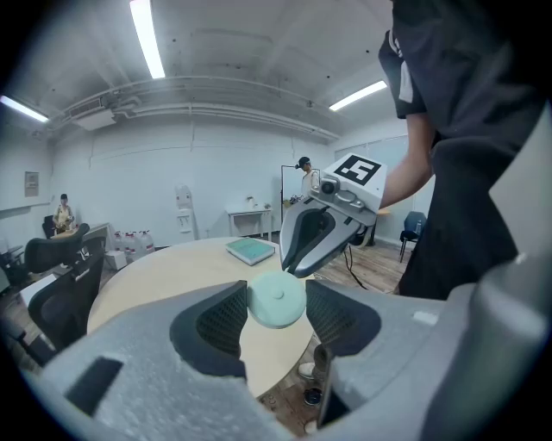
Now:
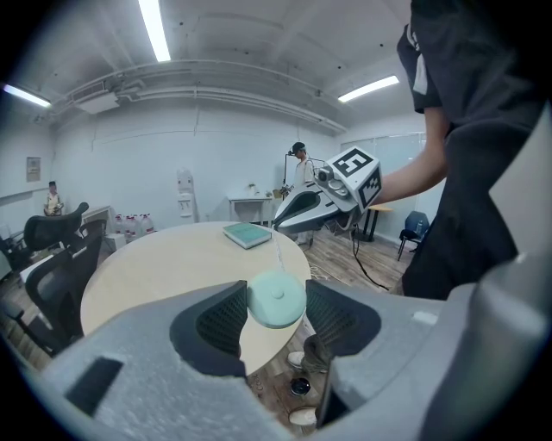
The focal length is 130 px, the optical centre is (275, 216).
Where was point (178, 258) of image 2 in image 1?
[183, 278]
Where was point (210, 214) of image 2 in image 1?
[210, 228]
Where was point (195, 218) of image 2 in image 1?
[195, 233]
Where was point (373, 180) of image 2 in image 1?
moved
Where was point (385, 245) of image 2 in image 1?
[386, 247]
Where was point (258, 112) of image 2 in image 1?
[252, 126]
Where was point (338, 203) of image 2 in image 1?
moved
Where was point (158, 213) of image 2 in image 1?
[157, 229]
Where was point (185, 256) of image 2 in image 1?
[190, 275]
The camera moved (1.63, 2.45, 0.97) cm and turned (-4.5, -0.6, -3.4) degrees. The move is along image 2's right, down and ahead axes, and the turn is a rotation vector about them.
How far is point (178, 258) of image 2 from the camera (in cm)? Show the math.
Same point in image 1: (183, 278)
Lens distortion: too large to triangulate
Depth by eye: about 48.0 cm
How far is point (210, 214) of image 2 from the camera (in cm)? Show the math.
Same point in image 1: (210, 228)
Lens distortion: small
With the camera's turn undone = (210, 228) rotated by (4.5, 0.6, 3.4) degrees = (212, 214)
Parallax in x = 212 - 210 = 2 px, too small to triangulate
Depth by eye: about 268.0 cm
